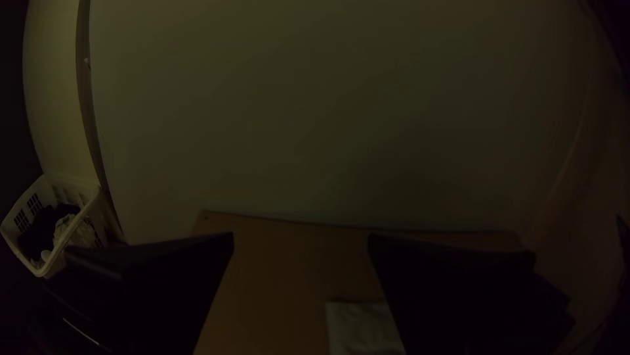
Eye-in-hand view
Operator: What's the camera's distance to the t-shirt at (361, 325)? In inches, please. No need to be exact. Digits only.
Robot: 14
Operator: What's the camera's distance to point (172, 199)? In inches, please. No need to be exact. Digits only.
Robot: 22
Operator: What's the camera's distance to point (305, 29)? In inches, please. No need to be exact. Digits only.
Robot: 14
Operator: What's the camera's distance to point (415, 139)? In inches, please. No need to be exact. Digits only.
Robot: 19
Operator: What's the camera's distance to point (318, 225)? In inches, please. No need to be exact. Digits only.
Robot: 24
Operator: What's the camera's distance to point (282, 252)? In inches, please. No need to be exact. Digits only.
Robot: 20
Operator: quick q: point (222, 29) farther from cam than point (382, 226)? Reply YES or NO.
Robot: NO.
